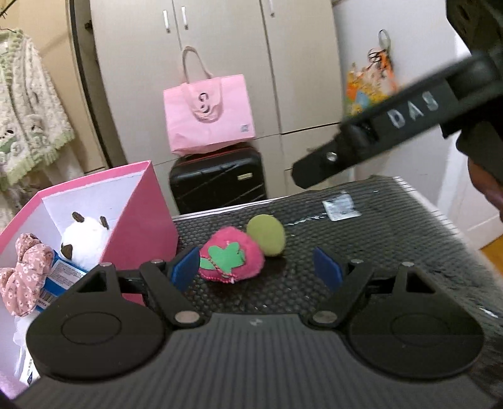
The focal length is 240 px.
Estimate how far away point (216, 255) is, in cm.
21.4
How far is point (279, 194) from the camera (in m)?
1.210
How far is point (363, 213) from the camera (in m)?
0.286
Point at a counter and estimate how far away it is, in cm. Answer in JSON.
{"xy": [393, 233], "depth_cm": 24.4}
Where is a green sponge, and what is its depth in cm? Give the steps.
Position in the image: (266, 234)
Edges: (254, 216), (283, 251)
Apparent span = √((283 − 254)² + (251 − 216)²) = 45 px
True span ≈ 4.9 cm
Distance = focal length × true span ÷ apparent span = 240 × 4.9 ÷ 45 = 26.1 cm
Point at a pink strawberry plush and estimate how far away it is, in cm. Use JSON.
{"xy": [232, 257], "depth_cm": 21.2}
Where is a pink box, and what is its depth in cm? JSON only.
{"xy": [148, 217], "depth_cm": 20.6}
